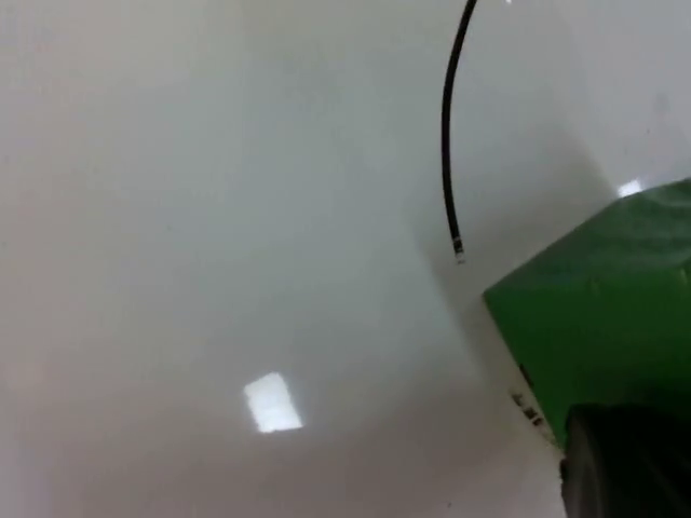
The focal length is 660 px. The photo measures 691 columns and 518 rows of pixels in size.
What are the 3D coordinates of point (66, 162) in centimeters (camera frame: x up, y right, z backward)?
(1.9, -5.0, -11.7)

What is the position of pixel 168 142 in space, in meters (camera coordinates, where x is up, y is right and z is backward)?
(0.024, -0.034, -0.124)

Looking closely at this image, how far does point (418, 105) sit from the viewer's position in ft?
0.480

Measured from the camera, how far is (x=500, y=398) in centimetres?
14.4

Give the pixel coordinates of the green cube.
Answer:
(605, 303)

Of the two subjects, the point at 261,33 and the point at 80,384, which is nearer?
the point at 80,384

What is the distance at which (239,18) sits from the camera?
0.436 ft

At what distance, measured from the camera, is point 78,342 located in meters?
0.114

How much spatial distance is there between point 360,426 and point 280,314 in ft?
0.090

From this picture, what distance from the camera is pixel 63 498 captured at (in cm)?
11.0

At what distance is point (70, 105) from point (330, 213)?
0.052 metres

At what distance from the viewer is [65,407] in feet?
0.367

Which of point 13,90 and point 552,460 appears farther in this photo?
point 552,460

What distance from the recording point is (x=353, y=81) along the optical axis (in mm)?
141

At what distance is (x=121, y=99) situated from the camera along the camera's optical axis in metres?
0.122

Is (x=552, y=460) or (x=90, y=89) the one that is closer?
(x=90, y=89)

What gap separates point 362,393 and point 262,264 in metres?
0.032
